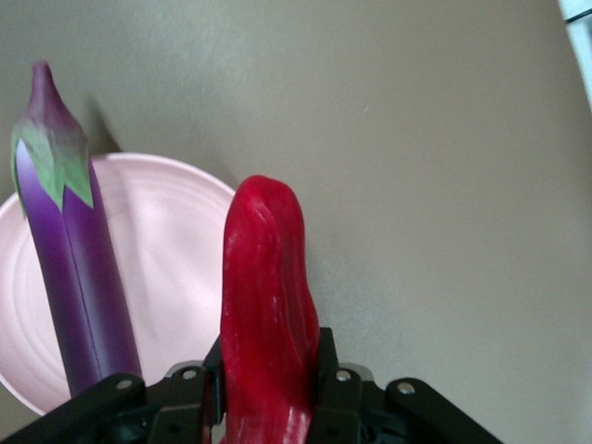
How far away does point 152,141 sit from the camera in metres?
0.238

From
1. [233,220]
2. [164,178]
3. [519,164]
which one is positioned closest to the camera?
[233,220]

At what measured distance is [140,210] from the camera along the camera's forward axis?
23.9 cm

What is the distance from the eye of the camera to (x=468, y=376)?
317 mm

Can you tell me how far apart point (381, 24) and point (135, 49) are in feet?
0.540

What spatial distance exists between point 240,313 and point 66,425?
54mm

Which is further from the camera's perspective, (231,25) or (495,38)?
(495,38)

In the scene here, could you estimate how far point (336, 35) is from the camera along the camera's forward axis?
243mm

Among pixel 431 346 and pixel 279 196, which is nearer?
pixel 279 196

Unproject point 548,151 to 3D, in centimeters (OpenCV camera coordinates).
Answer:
(20.0, -6.0, 28.5)

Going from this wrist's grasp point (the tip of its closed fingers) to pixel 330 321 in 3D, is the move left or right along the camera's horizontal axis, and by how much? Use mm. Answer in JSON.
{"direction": "right", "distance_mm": 36}

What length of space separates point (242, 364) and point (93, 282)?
0.127m

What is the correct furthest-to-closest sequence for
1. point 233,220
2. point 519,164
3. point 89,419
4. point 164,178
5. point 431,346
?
point 431,346 → point 519,164 → point 164,178 → point 233,220 → point 89,419

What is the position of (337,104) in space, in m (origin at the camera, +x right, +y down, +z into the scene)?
(0.027, -0.086, 0.252)

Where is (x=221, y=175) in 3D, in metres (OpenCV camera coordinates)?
(-0.054, -0.035, 0.250)

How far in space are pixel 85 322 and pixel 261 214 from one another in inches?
5.84

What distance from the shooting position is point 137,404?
10.6cm

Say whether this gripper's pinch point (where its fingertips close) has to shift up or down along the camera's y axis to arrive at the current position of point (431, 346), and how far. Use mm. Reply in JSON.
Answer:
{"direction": "down", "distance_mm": 41}

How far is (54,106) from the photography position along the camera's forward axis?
0.581 feet

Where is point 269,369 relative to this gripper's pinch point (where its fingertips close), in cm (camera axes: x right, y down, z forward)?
(0.1, -1.5, -4.7)

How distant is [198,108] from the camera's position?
0.239 metres

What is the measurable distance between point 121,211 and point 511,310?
322mm

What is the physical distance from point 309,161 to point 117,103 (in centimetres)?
13.2

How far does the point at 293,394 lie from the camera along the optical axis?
117 millimetres

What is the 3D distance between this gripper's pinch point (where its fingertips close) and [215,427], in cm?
8.3

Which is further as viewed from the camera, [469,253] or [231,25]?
[469,253]

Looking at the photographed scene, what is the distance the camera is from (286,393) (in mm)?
116
